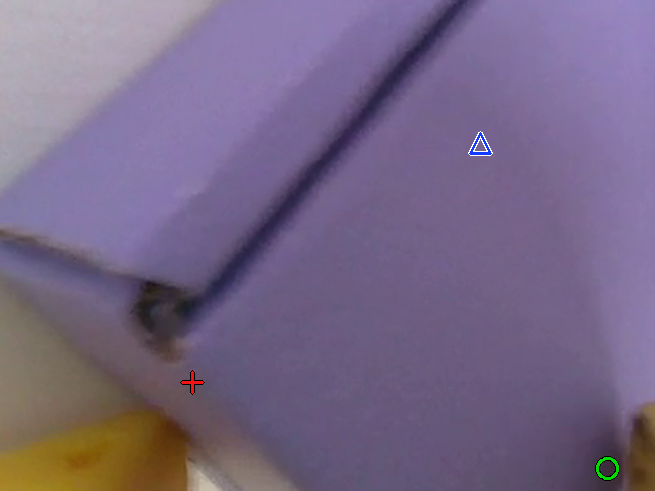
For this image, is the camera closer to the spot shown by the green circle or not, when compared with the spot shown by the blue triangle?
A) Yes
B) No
B)
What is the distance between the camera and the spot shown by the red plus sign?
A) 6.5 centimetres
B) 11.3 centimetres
A)
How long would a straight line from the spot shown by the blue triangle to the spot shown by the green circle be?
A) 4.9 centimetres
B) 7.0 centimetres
A)
